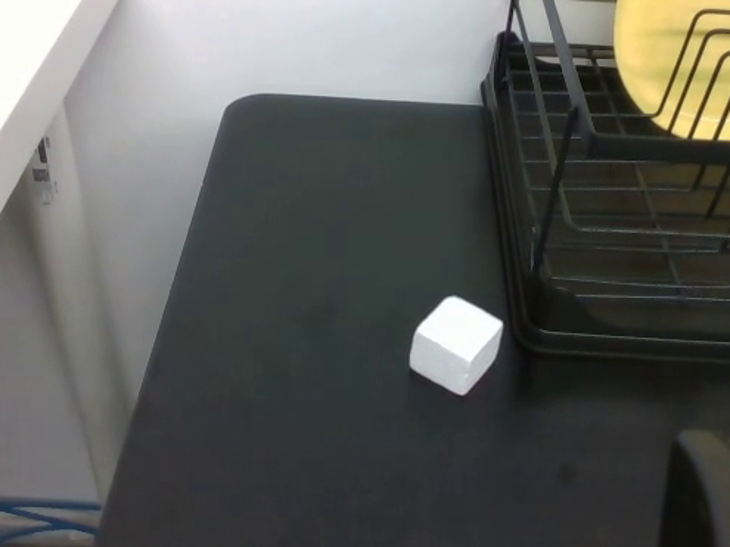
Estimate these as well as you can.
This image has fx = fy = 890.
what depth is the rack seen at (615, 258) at Around 53.8 cm
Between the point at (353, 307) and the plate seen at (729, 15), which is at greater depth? The plate seen at (729, 15)
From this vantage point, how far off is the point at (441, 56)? Around 68.9 cm
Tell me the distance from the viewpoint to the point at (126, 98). Around 70.7 cm
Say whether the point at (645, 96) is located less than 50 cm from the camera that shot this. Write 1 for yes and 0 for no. 0
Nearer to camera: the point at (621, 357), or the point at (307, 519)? The point at (307, 519)
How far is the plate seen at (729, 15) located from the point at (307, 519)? Around 42.5 cm
